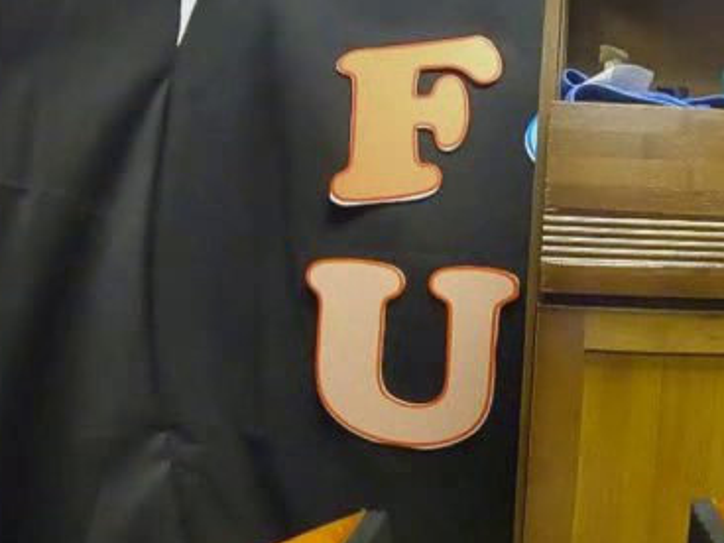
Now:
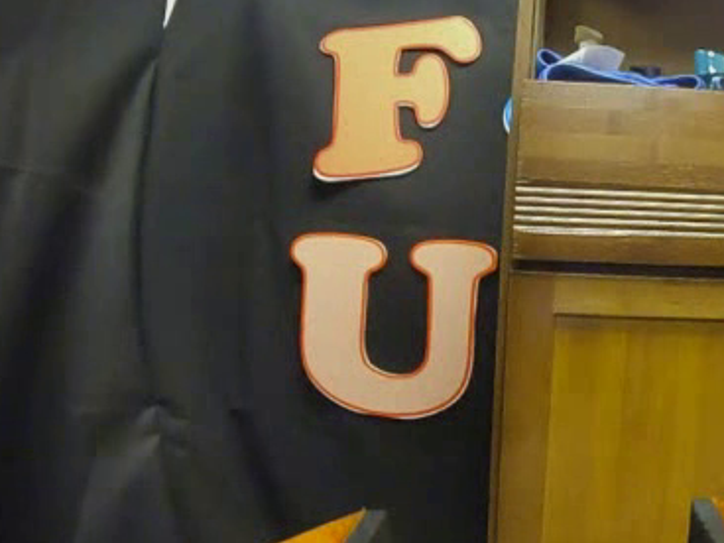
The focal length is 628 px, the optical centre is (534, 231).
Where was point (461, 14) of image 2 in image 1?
[481, 34]
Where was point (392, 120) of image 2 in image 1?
[410, 143]
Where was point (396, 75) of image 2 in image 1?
[415, 96]
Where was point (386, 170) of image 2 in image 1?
[404, 194]
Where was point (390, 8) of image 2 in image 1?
[409, 28]
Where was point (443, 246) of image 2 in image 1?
[464, 273]
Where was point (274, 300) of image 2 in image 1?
[289, 326]
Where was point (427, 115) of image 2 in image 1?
[447, 137]
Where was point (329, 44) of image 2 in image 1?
[346, 64]
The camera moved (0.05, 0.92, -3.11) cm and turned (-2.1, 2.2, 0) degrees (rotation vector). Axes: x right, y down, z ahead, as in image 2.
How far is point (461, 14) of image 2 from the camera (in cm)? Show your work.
Same point in image 1: (481, 34)
Lens distortion: too large to triangulate
Depth by eye ~ 103.8 cm
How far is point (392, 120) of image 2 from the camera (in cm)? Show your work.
Same point in image 1: (410, 143)
Lens distortion: too large to triangulate
Depth by eye ~ 99.5 cm
